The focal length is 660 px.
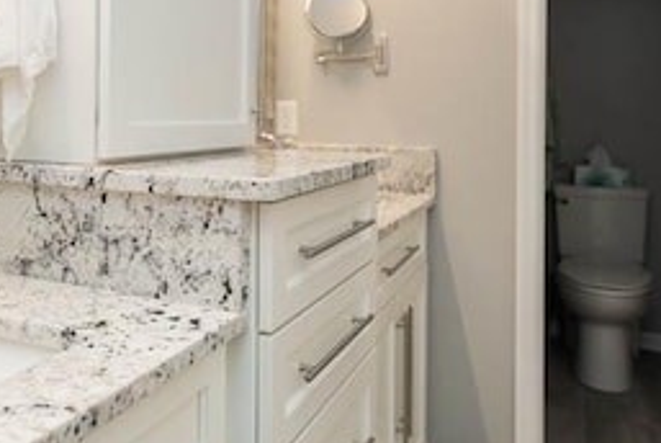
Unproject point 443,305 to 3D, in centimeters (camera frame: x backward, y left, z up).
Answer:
(-217, -33, -23)

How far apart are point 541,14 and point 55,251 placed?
155 centimetres

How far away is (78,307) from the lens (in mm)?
883

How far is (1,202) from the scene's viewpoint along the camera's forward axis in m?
1.03

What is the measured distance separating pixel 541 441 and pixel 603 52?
6.98 feet

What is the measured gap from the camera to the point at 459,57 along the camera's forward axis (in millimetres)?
2029

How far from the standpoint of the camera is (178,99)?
1.17 metres

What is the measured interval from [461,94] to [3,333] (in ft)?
5.12

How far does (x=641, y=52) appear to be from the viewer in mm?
3431

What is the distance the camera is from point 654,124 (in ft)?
11.4

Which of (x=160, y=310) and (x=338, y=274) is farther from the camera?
(x=338, y=274)

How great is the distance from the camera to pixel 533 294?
2082mm

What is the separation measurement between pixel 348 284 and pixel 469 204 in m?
0.94

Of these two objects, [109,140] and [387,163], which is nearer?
[109,140]

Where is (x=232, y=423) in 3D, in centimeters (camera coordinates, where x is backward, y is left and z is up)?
(-96, 14, -27)

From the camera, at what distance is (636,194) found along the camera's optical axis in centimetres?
324

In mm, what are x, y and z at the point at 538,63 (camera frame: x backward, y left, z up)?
(-1969, -588, 472)

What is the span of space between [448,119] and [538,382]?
80 cm

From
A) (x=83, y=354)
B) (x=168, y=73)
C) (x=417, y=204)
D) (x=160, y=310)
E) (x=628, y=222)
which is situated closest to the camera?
(x=83, y=354)

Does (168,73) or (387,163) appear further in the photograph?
(387,163)

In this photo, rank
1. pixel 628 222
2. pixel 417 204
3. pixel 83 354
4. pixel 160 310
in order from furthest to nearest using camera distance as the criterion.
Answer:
pixel 628 222 > pixel 417 204 > pixel 160 310 > pixel 83 354

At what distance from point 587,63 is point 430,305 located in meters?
1.99

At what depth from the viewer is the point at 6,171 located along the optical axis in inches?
39.0
